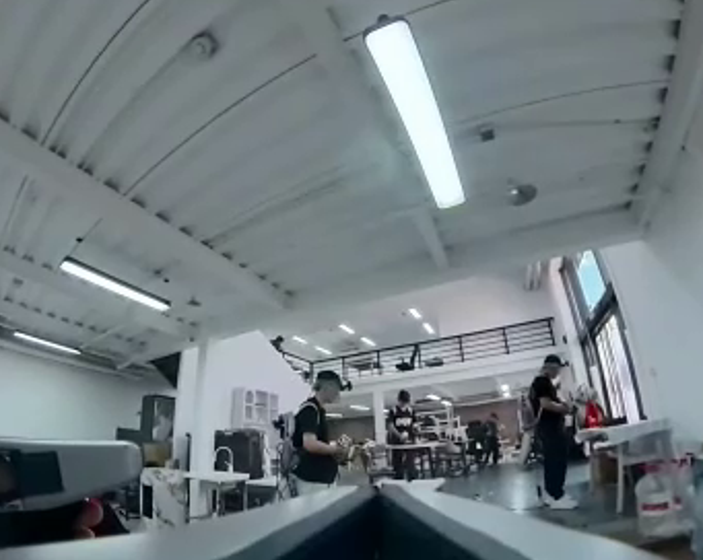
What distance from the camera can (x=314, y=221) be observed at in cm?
259.0

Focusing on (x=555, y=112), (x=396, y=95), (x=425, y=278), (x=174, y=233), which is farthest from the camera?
(x=425, y=278)

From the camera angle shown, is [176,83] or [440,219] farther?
[440,219]

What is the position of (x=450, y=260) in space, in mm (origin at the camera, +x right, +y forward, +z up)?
(931, 2885, 200)

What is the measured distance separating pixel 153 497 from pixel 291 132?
4.15 metres

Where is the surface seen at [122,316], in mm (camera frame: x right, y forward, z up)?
(-3255, 3943, -403)

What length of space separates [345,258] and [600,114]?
2.38 m

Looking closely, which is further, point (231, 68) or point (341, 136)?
point (341, 136)

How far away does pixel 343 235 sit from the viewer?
2764 millimetres

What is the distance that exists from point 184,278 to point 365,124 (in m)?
2.62

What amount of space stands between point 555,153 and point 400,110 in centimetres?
128.6

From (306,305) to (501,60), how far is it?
2.87 metres

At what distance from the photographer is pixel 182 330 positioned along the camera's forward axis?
425.8cm

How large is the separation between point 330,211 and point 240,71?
1207 millimetres

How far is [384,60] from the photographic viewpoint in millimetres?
1185

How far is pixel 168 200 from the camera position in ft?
7.36

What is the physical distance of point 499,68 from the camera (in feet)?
4.79

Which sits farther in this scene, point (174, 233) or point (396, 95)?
point (174, 233)

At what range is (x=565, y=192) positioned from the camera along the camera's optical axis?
222.3 cm

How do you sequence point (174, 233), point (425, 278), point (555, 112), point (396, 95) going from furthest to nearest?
point (425, 278)
point (174, 233)
point (555, 112)
point (396, 95)

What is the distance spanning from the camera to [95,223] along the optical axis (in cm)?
236.4

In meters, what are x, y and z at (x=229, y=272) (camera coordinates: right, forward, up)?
(-1.172, 2.966, 0.089)

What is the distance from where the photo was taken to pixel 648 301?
2.30m
